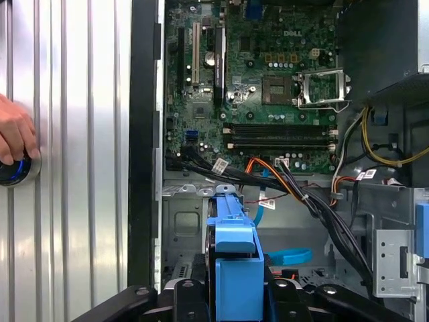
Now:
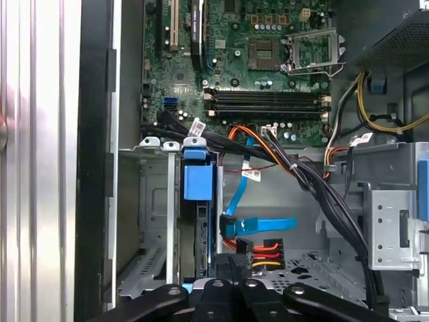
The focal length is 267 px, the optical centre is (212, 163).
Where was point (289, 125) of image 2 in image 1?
[299, 155]
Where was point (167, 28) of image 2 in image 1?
[188, 67]
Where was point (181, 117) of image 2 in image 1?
[202, 149]
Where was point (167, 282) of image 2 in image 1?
hidden
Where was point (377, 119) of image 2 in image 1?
[379, 148]
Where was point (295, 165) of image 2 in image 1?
[307, 196]
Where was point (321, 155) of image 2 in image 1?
[328, 181]
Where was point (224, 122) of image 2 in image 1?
[241, 153]
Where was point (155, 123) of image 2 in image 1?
[178, 154]
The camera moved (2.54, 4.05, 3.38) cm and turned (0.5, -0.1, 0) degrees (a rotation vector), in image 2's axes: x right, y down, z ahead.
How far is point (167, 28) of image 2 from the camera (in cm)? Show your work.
Same point in image 1: (188, 67)
Lens distortion: small
With the camera's turn undone = (188, 67) rotated by (-0.5, 0.1, 0) degrees = (189, 70)
Shift in y = 70 - 28 = 42 px
Pixels from centre = 70 - 163 = -93 px
Depth = (focal length * move down - pixels from centre * move ahead) / shift = (267 * 4.05 - (-93) * 3.38) / 42 = (1081.35 - (-314.34)) / 42 = 1395.69 / 42 = 33.2 cm
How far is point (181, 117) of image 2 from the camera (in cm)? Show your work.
Same point in image 1: (202, 149)
Lens distortion: small
With the camera's turn undone = (202, 149) rotated by (-0.5, 0.1, 0) degrees = (202, 151)
Shift in y = 151 - 117 = 34 px
Pixels from centre = 151 - 163 = -12 px
Depth = (focal length * move down - pixels from centre * move ahead) / shift = (267 * 4.05 - (-12) * 3.38) / 34 = (1081.35 - (-40.56)) / 34 = 1121.91 / 34 = 33.0 cm
